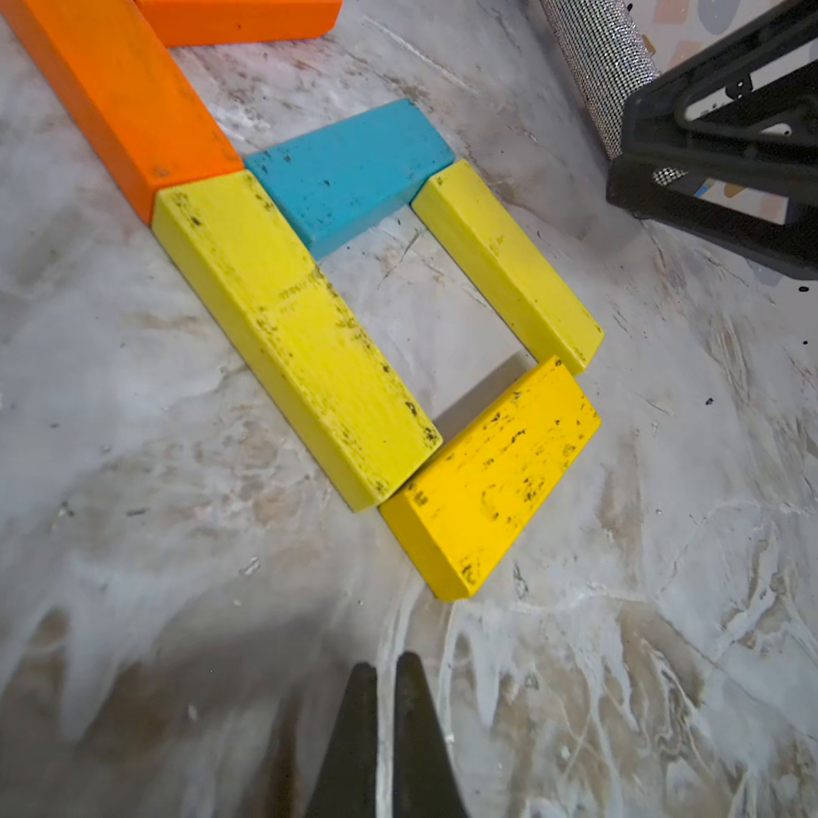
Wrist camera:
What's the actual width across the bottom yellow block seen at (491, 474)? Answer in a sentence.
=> The true width of the bottom yellow block seen at (491, 474) is 0.031 metres.
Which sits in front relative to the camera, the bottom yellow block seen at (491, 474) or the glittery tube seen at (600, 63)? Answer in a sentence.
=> Depth-wise, of the bottom yellow block seen at (491, 474) and the glittery tube seen at (600, 63), the nearer is the bottom yellow block.
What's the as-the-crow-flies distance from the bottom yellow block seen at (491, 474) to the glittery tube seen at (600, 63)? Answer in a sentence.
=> The glittery tube seen at (600, 63) lies at a distance from the bottom yellow block seen at (491, 474) of about 0.294 metres.
